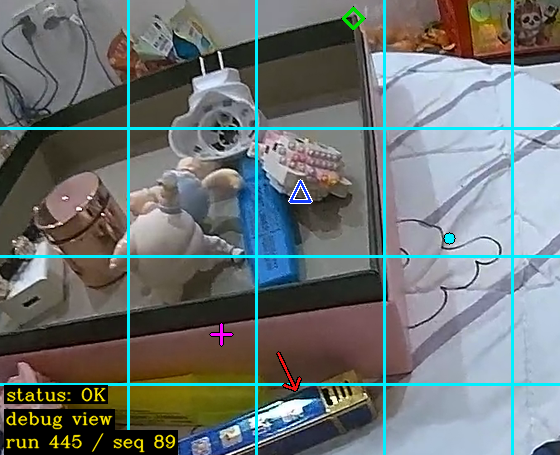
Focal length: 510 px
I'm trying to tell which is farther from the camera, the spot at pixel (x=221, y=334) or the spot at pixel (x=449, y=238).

spot at pixel (x=449, y=238)

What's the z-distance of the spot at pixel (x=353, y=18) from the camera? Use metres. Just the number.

0.323

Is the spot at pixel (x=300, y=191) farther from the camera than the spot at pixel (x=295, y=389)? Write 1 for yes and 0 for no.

1

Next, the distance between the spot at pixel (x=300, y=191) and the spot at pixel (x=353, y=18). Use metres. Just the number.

0.143

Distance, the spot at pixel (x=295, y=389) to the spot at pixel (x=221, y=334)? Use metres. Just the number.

0.042

